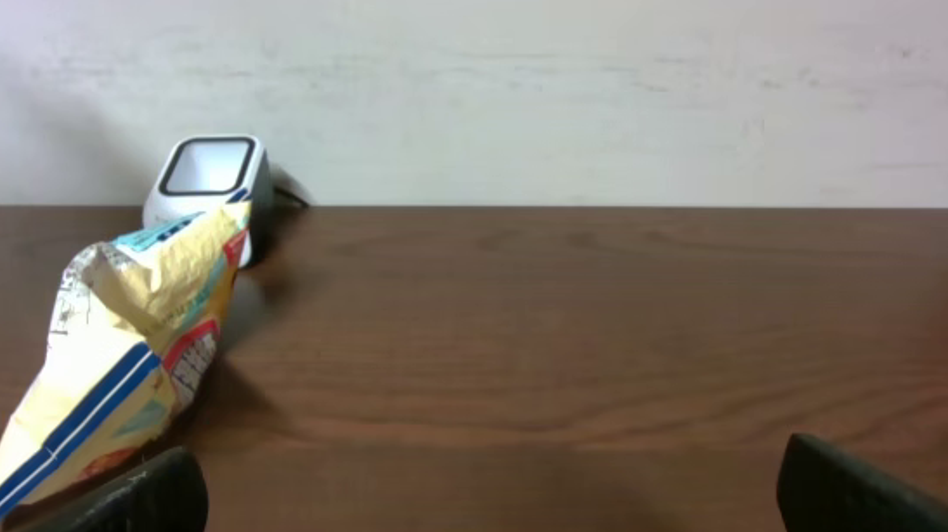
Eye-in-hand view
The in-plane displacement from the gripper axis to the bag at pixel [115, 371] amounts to 179mm left and 77mm down.
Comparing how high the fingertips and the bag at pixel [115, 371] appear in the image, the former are lower.
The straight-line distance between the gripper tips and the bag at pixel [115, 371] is 250mm.
